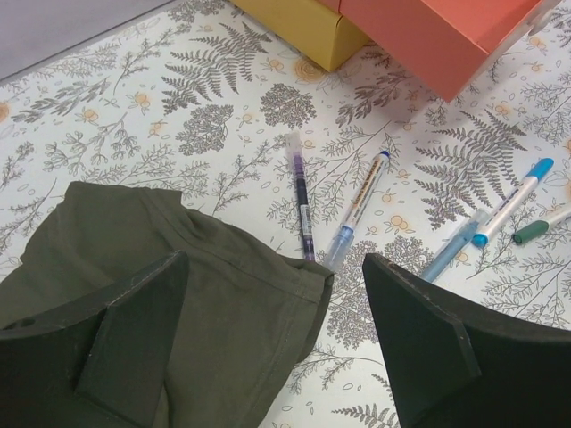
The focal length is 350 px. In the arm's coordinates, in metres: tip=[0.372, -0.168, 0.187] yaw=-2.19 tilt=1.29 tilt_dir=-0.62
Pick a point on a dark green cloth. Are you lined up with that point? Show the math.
Dark green cloth: at (254, 308)
Going straight down, the gripper lands at: (276, 307)
Offset right in the image ≈ -0.017 m
Offset up in the image ≈ 0.001 m
Image right, in the arm's axes = (cos(yaw), sin(yaw)) = (cos(-2.19), sin(-2.19)) = (-0.580, -0.814)
Image up, in the arm's axes = (-sin(yaw), cos(yaw)) = (0.814, -0.580)
Move = offset right * image right + offset up * image up = -0.017 * (-0.580, -0.814) + 0.001 * (0.814, -0.580) = (0.011, 0.013) m
Target = tip + move = (0.372, -0.168) + (0.011, 0.013) = (0.383, -0.155) m
Length of the move = sqrt(0.011^2 + 0.013^2) = 0.017 m
Lined up (within 0.02 m)? 0.017 < 0.02, so yes
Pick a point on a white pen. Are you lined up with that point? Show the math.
White pen: at (500, 216)
Going straight down, the gripper lands at: (276, 307)
Offset right in the image ≈ 0.207 m
Offset up in the image ≈ 0.087 m
Image right, in the arm's axes = (cos(yaw), sin(yaw)) = (cos(-2.19), sin(-2.19)) = (-0.580, -0.814)
Image up, in the arm's axes = (-sin(yaw), cos(yaw)) = (0.814, -0.580)
Move = offset right * image right + offset up * image up = 0.207 * (-0.580, -0.814) + 0.087 * (0.814, -0.580) = (-0.049, -0.219) m
Target = tip + move = (0.372, -0.168) + (-0.049, -0.219) = (0.323, -0.387) m
Length of the move = sqrt((-0.049)^2 + (-0.219)^2) = 0.224 m
Lined up (within 0.02 m)? 0.224 >= 0.02, so no
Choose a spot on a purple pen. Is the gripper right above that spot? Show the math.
Purple pen: at (294, 143)
Going straight down, the gripper lands at: (276, 307)
Offset right in the image ≈ 0.017 m
Offset up in the image ≈ 0.167 m
Image right, in the arm's axes = (cos(yaw), sin(yaw)) = (cos(-2.19), sin(-2.19)) = (-0.580, -0.814)
Image up, in the arm's axes = (-sin(yaw), cos(yaw)) = (0.814, -0.580)
Move = offset right * image right + offset up * image up = 0.017 * (-0.580, -0.814) + 0.167 * (0.814, -0.580) = (0.126, -0.111) m
Target = tip + move = (0.372, -0.168) + (0.126, -0.111) = (0.498, -0.279) m
Length of the move = sqrt(0.126^2 + (-0.111)^2) = 0.168 m
Lined up (within 0.02 m)? 0.168 >= 0.02, so no
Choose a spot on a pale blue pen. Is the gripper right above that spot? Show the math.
Pale blue pen: at (467, 232)
Going straight down, the gripper lands at: (276, 307)
Offset right in the image ≈ 0.172 m
Offset up in the image ≈ 0.071 m
Image right, in the arm's axes = (cos(yaw), sin(yaw)) = (cos(-2.19), sin(-2.19)) = (-0.580, -0.814)
Image up, in the arm's axes = (-sin(yaw), cos(yaw)) = (0.814, -0.580)
Move = offset right * image right + offset up * image up = 0.172 * (-0.580, -0.814) + 0.071 * (0.814, -0.580) = (-0.042, -0.181) m
Target = tip + move = (0.372, -0.168) + (-0.042, -0.181) = (0.330, -0.349) m
Length of the move = sqrt((-0.042)^2 + (-0.181)^2) = 0.186 m
Lined up (within 0.02 m)? 0.186 >= 0.02, so no
